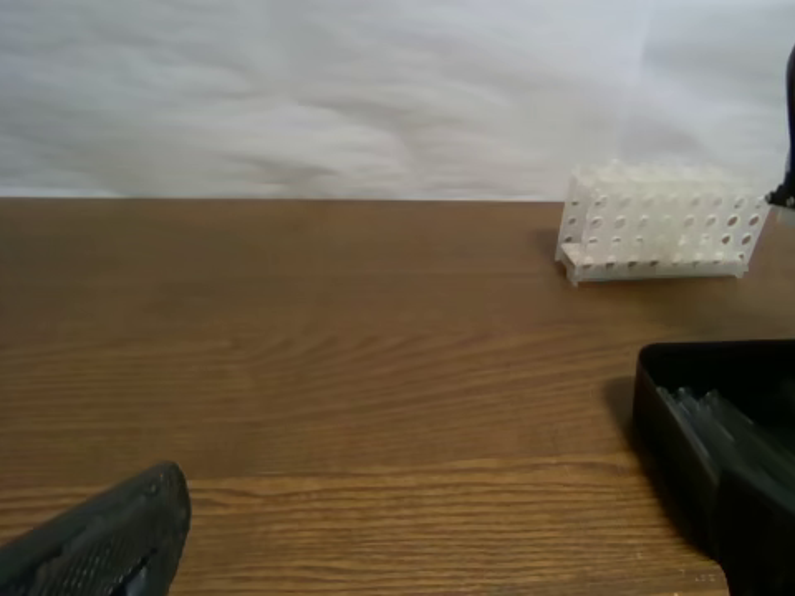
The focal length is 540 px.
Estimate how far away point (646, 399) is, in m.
0.318
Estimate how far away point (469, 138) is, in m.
0.594
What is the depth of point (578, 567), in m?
0.257
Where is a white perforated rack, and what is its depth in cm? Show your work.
Position in the image: (661, 221)
Opposite edges: (562, 225), (767, 214)
Size in pixels = √((767 - 562)² + (225 - 214)²) = 205 px
Real size ≈ 17.8 cm
Depth = focal length · real size / size in pixels = 540 · 17.8 / 205 = 46.9 cm
